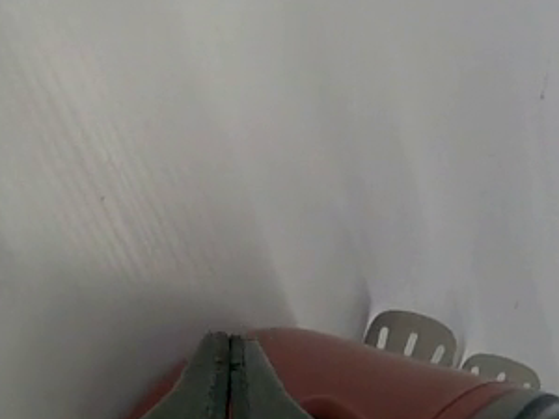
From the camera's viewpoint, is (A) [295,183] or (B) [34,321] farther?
(A) [295,183]

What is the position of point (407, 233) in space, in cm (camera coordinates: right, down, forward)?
(5.6, 1.1, 32.6)

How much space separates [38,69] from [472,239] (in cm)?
25.6

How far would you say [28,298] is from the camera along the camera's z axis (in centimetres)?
18.7

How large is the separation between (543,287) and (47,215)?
1.164 ft

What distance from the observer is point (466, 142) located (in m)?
0.356

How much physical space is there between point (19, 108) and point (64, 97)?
1.3 centimetres

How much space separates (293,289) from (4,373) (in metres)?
0.117

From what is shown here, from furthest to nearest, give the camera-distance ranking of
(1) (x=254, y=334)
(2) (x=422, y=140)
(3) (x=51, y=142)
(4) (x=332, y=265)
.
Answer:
(2) (x=422, y=140) → (4) (x=332, y=265) → (1) (x=254, y=334) → (3) (x=51, y=142)

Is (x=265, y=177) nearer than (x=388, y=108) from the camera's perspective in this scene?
Yes

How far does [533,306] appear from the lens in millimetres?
450

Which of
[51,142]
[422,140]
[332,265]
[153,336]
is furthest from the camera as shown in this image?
[422,140]

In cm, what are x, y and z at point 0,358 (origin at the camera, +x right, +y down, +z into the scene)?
(-7.2, 3.9, 18.2)

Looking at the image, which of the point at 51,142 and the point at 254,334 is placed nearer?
the point at 51,142

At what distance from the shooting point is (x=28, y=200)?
183mm

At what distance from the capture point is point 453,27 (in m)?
0.332

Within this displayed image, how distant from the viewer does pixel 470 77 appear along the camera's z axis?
13.77 inches

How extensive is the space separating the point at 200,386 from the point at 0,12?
0.112 m

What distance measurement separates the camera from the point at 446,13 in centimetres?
32.6

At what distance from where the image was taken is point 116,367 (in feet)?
0.694

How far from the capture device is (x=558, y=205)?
18.01 inches

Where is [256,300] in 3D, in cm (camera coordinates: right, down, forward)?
(-0.8, 3.2, 25.6)

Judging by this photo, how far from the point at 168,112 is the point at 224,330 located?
77mm
